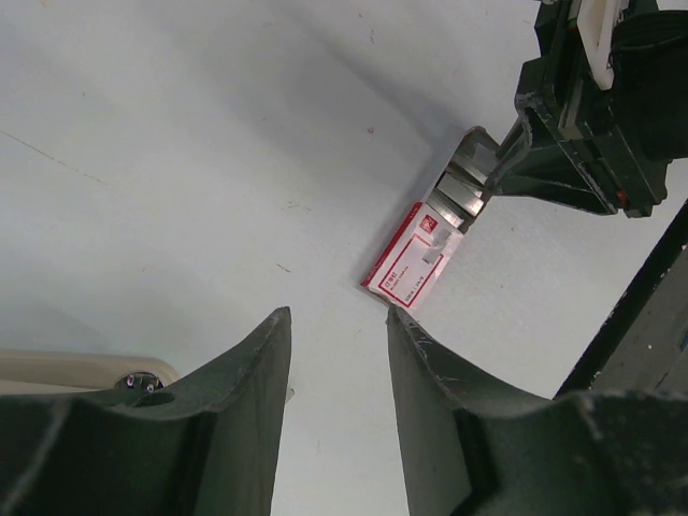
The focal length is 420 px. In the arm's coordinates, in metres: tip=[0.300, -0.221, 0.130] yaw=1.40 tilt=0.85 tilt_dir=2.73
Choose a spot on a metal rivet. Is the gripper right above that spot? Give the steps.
Metal rivet: pixel (140, 381)
Spot straight below the gripper: (297, 279)
Offset right in the picture: about -0.088 m
Offset up in the picture: about -0.052 m
Picture right, in the arm's axes = (cos(yaw), sin(yaw)) = (cos(1.40), sin(1.40)) = (0.170, 0.985)
Picture up, in the arm's axes = (-sin(yaw), cos(yaw)) = (-0.985, 0.170)
Move = offset right * picture right + offset up * picture up = -0.088 * (0.170, 0.985) + (-0.052) * (-0.985, 0.170) = (0.036, -0.096) m
Goal = tip + move = (0.300, -0.221) + (0.036, -0.096) = (0.336, -0.317) m
Length of the move = sqrt(0.036^2 + (-0.096)^2) = 0.103 m
Lined up (within 0.02 m)? 0.103 >= 0.02, so no
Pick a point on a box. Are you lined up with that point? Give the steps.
Box: pixel (414, 264)
Spot straight below the gripper: (297, 279)
Offset right in the picture: about 0.073 m
Offset up in the picture: about 0.008 m
Picture right, in the arm's axes = (cos(yaw), sin(yaw)) = (cos(1.40), sin(1.40)) = (0.170, 0.985)
Picture up, in the arm's axes = (-sin(yaw), cos(yaw)) = (-0.985, 0.170)
Move = offset right * picture right + offset up * picture up = 0.073 * (0.170, 0.985) + 0.008 * (-0.985, 0.170) = (0.005, 0.073) m
Goal = tip + move = (0.300, -0.221) + (0.005, 0.073) = (0.305, -0.148) m
Length of the move = sqrt(0.005^2 + 0.073^2) = 0.073 m
Lined up (within 0.02 m)? 0.073 >= 0.02, so no
